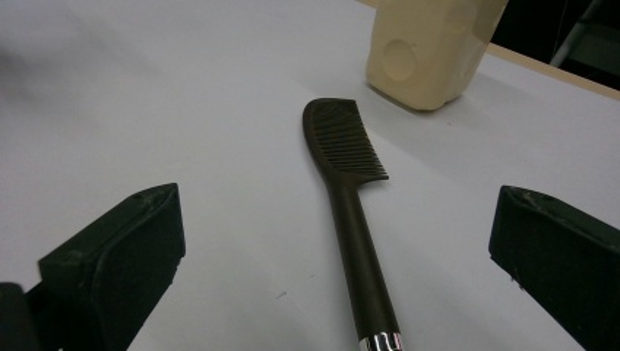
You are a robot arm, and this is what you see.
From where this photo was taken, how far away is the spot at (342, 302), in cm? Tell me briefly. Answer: In this image, the depth of the spot at (342, 302) is roughly 16.3 cm.
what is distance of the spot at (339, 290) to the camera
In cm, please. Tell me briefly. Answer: In this image, the depth of the spot at (339, 290) is roughly 16.8 cm.
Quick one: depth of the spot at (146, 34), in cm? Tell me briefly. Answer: From the viewpoint of this photo, the spot at (146, 34) is 36.7 cm away.
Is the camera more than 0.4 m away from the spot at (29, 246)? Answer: no
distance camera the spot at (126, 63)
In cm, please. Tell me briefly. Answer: The spot at (126, 63) sits 31.7 cm from the camera.
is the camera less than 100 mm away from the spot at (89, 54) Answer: no
